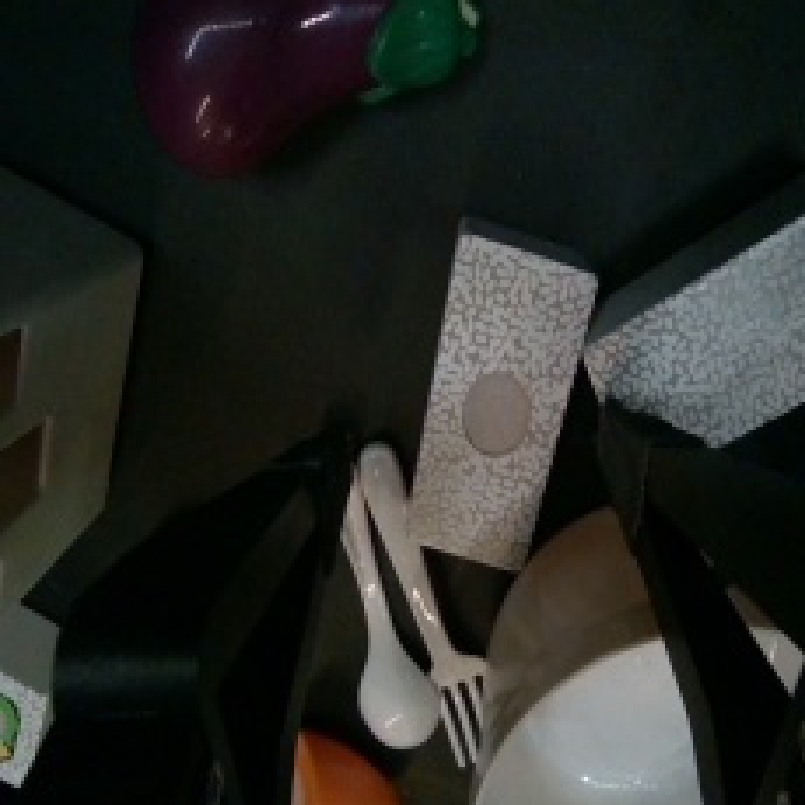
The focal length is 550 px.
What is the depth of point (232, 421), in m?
0.179
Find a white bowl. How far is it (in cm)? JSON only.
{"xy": [666, 715], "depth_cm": 19.2}
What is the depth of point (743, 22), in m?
0.137
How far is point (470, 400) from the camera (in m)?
0.149
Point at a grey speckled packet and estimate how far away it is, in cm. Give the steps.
Position in the image: (498, 400)
Edge pixels: (432, 383), (566, 410)
Size in pixels = √((566 - 432)² + (410 - 383)²) = 137 px
True size ≈ 3.6 cm
Distance = focal length · true size / size in pixels = 550 · 3.6 / 137 = 14.5 cm
